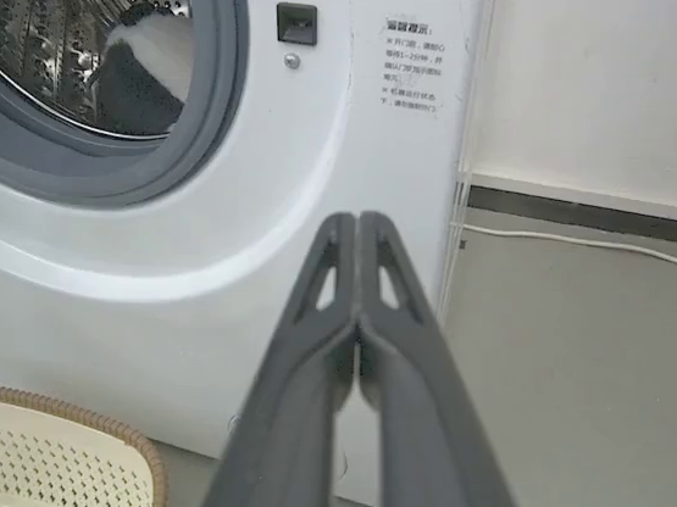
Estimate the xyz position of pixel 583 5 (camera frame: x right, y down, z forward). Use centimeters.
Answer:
(30.9, -31.3, 72.4)

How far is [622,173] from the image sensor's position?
2.783ft

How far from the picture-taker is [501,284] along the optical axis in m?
0.840

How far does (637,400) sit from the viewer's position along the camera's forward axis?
70.0 centimetres

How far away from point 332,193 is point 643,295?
0.631 meters

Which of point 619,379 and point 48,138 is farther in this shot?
point 619,379

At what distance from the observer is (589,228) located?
35.91 inches

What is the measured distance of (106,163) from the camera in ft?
1.525

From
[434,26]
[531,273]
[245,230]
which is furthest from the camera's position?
[531,273]

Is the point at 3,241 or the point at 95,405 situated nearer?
the point at 3,241

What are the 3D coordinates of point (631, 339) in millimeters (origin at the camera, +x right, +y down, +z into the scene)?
(370, 108, 765)

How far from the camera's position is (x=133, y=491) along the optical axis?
53.9 cm

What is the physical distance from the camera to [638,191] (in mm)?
860

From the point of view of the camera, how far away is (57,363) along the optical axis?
1.933ft

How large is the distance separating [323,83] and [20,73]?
1.157 ft

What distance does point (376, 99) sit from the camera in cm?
30.8

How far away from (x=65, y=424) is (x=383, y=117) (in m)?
0.393

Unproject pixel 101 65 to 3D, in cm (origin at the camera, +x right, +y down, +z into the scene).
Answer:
(-24.2, -19.3, 59.5)

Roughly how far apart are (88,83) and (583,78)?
2.021 ft

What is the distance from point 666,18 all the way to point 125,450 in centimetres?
75.9

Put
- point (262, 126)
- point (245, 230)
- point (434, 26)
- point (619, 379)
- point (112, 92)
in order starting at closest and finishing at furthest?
point (434, 26)
point (262, 126)
point (245, 230)
point (112, 92)
point (619, 379)

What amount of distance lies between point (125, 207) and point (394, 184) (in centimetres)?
22.6

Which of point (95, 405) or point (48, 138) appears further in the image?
point (95, 405)
